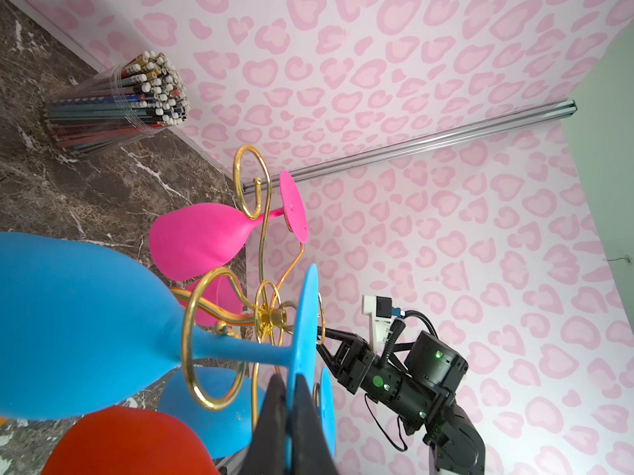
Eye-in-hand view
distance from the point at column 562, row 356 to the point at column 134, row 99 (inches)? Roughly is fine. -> 39
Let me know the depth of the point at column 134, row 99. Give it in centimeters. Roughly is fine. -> 30
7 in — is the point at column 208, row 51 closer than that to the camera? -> No
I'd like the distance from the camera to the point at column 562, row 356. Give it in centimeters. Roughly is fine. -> 72
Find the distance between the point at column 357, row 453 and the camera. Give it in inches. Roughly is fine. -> 30
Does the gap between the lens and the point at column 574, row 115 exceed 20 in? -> Yes
